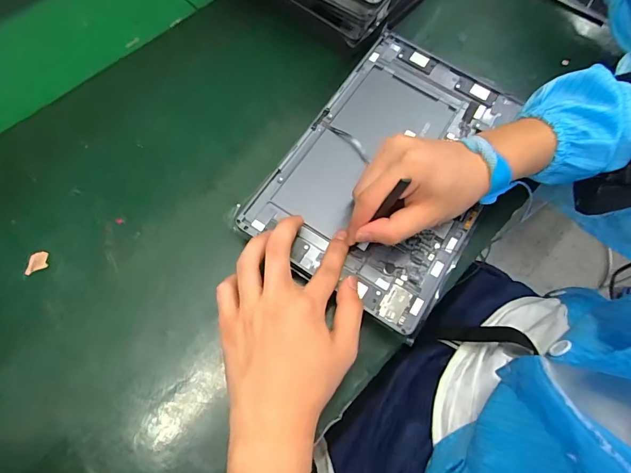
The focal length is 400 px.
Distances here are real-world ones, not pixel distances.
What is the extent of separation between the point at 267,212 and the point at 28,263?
0.205 meters

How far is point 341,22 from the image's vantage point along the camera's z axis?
0.396m

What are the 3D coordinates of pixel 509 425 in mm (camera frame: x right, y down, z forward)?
(151, 148, 315)

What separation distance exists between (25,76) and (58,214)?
19.3 centimetres

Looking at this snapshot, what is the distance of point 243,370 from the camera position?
0.884ft

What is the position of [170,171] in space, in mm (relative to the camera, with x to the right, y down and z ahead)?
(-134, -60, 373)

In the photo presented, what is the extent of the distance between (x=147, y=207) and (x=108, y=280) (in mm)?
70

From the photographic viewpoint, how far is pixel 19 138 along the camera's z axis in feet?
1.214

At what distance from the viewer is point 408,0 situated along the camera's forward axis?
1.494 ft

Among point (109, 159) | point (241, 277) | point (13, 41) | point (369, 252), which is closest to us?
point (241, 277)

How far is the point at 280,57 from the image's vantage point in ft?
1.348

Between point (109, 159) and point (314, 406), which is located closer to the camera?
point (314, 406)

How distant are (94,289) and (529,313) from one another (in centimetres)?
44.2

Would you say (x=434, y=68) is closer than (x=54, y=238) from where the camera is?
No

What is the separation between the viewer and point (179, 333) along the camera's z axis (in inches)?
12.81

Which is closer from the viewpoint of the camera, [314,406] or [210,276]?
[314,406]

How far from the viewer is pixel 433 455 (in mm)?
404

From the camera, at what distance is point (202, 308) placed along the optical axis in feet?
1.091

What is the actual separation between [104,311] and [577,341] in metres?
0.403

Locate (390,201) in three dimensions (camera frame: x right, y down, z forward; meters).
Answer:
(0.053, -0.025, 0.288)

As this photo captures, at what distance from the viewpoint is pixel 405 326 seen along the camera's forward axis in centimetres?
31.3

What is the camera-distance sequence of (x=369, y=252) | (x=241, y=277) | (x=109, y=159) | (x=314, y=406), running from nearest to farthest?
(x=314, y=406) → (x=241, y=277) → (x=369, y=252) → (x=109, y=159)

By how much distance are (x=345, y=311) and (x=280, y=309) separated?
0.049 m
